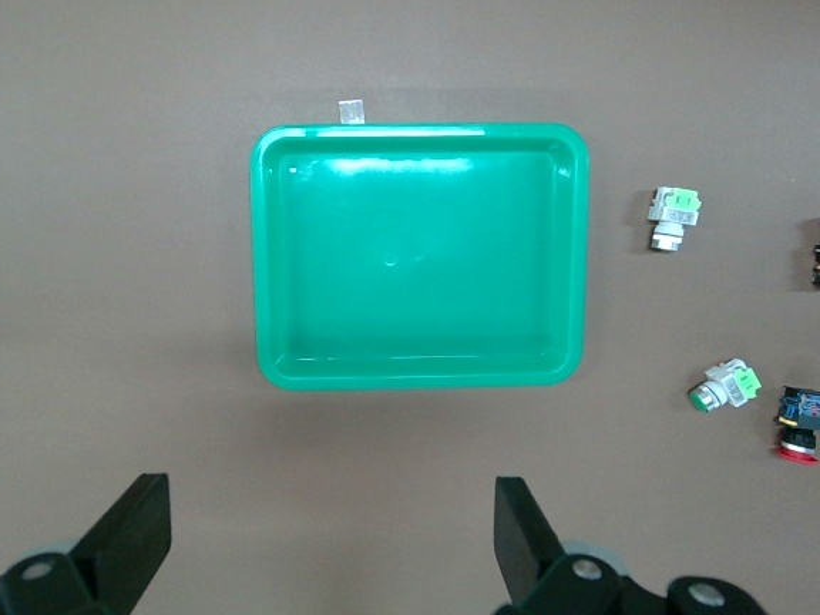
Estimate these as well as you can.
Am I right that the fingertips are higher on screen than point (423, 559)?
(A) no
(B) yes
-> B
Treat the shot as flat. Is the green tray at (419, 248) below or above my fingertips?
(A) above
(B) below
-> A
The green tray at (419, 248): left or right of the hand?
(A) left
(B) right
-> B
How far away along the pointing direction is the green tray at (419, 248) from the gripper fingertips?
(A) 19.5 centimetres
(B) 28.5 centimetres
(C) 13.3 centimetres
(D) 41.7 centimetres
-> D
